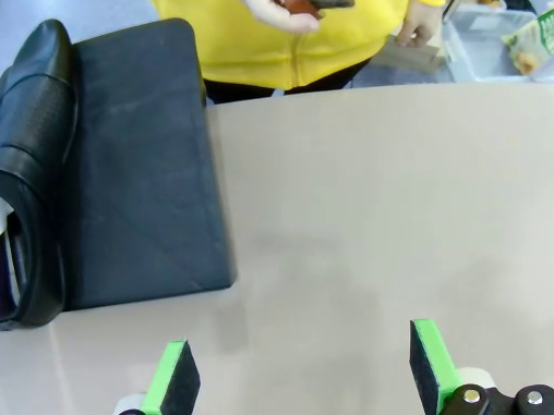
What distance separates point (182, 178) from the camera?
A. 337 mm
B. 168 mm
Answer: A
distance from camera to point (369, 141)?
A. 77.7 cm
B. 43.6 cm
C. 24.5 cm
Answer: B
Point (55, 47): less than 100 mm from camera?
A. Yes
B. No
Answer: B
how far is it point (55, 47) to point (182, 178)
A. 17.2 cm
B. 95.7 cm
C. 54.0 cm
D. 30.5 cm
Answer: A
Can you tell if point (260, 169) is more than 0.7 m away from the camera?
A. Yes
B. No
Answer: B
